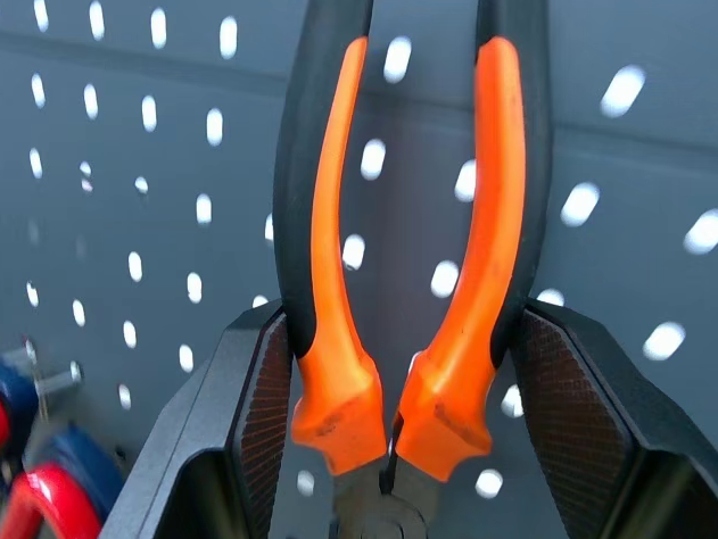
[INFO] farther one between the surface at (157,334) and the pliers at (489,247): the surface at (157,334)
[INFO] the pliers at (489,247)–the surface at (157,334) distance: 11 cm
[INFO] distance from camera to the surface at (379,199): 11 cm
